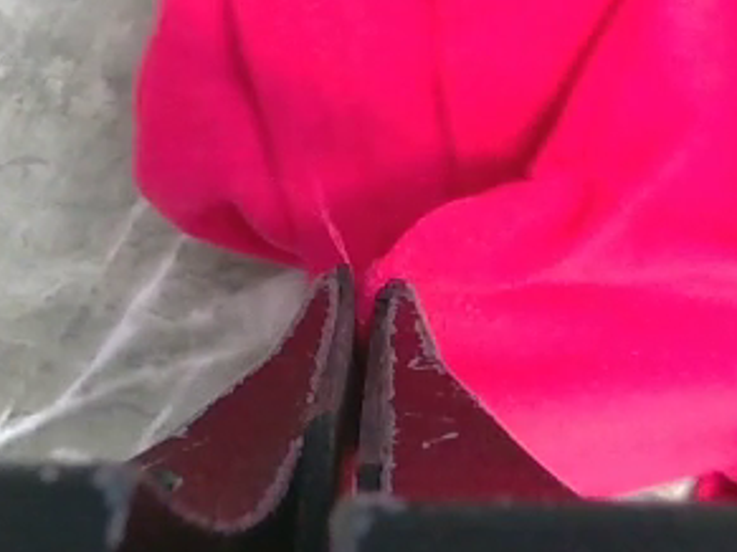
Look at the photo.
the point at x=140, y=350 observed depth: 21 cm
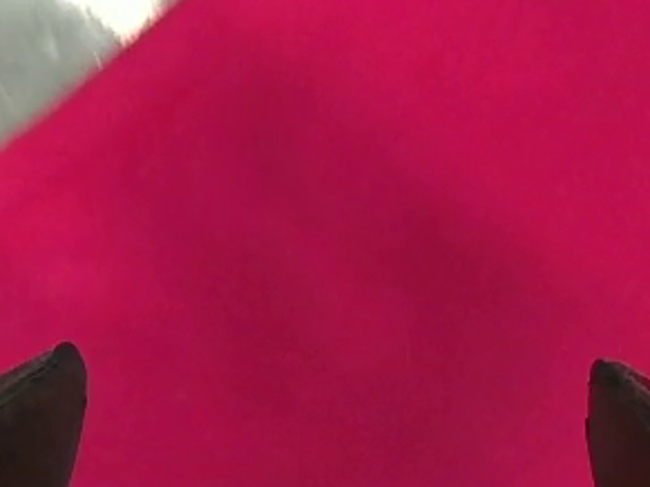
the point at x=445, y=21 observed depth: 24 cm
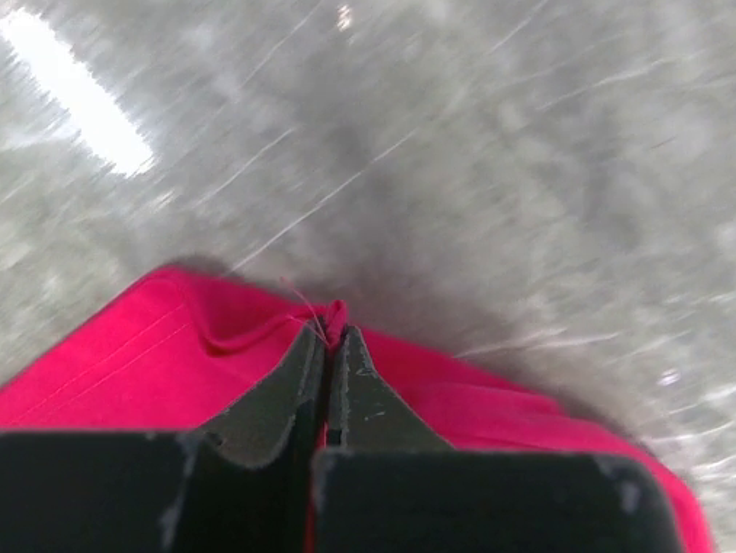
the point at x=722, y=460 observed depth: 25 cm
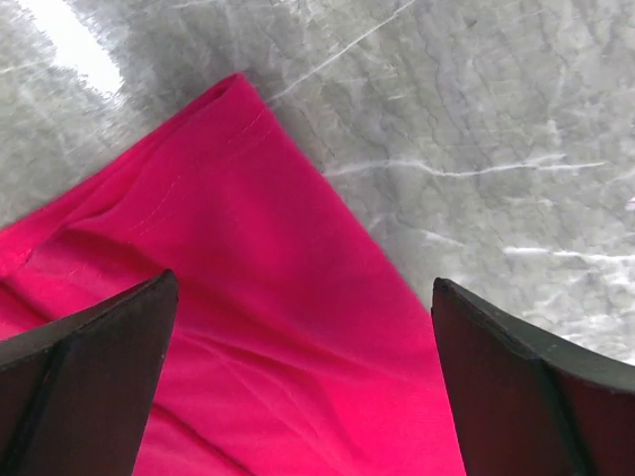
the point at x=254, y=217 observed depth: 17 cm
